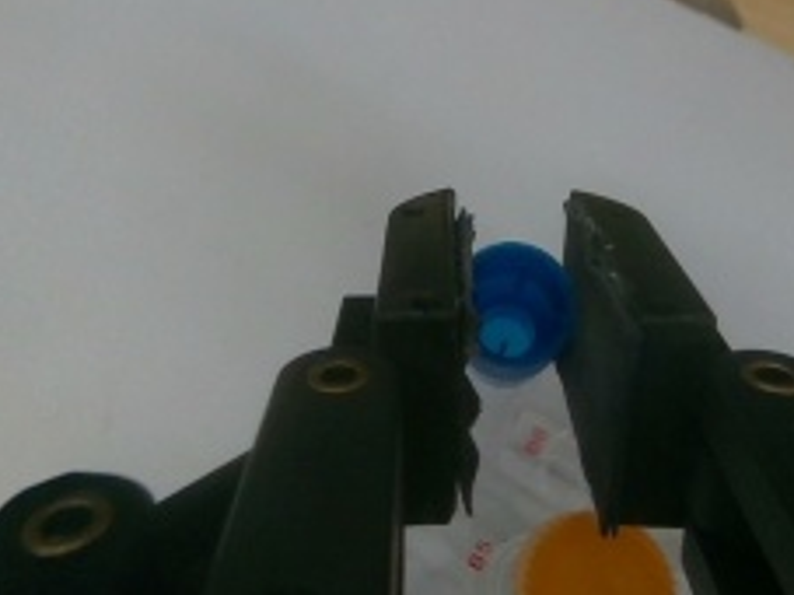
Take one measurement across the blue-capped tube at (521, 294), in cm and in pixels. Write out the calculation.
Actual size ≈ 1.5 cm
Edge pixels: (521, 243), (521, 372)
Size in the image = 372 - 243 = 129 px
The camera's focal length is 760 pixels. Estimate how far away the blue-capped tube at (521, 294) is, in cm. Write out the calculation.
Distance = focal length * actual size / size in the image = 760 * 1.5 / 129 = 8.8 cm
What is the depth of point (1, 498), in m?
0.21
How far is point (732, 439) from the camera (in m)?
0.07
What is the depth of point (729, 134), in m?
0.28
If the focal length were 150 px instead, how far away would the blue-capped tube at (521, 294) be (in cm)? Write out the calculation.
Distance = focal length * actual size / size in the image = 150 * 1.5 / 129 = 1.7 cm
